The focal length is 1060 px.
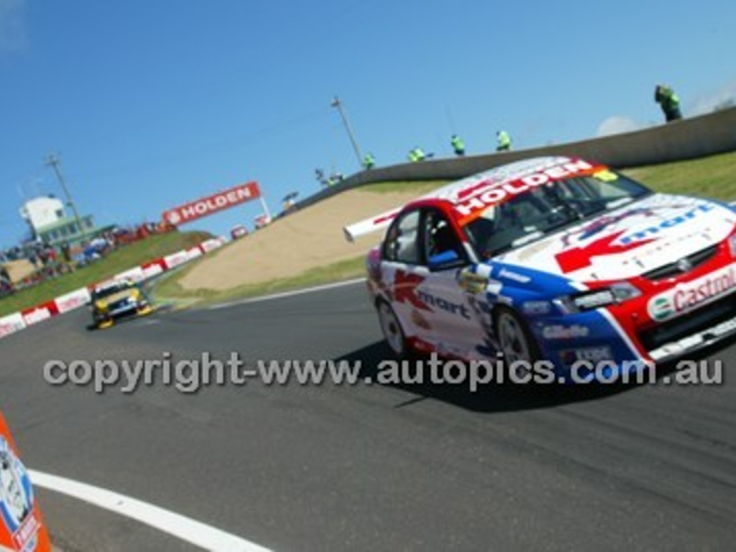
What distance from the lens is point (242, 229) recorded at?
78752 millimetres

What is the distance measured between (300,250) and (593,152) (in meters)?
12.0

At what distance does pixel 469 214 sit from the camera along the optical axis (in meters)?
7.73

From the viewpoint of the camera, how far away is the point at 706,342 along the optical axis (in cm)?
642

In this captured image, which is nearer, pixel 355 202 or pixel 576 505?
pixel 576 505

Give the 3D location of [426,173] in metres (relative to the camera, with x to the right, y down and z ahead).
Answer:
(2.49, -4.38, 45.23)

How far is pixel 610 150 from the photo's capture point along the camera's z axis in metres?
27.2

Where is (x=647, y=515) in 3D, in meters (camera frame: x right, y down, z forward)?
(1.24, 1.06, 4.69)

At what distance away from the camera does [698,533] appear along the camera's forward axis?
436 cm

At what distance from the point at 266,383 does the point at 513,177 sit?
12.3 ft

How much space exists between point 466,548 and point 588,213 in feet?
11.0

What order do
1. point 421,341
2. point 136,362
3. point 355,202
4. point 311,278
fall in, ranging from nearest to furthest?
point 421,341
point 136,362
point 311,278
point 355,202

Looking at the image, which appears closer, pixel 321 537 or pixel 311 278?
pixel 321 537

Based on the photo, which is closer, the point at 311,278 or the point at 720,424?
the point at 720,424

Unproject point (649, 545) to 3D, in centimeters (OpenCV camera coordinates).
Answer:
(116, 111, 437)

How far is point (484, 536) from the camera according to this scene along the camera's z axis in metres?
4.96

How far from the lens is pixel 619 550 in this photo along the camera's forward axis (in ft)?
14.4

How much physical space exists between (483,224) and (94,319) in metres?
22.5

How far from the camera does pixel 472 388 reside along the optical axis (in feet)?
25.6

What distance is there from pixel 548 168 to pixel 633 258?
6.06 ft

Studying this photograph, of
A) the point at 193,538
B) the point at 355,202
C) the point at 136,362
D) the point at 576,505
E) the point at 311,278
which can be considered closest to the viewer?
the point at 576,505

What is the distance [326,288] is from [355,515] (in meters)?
13.5

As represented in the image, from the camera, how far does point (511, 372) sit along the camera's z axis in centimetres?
710
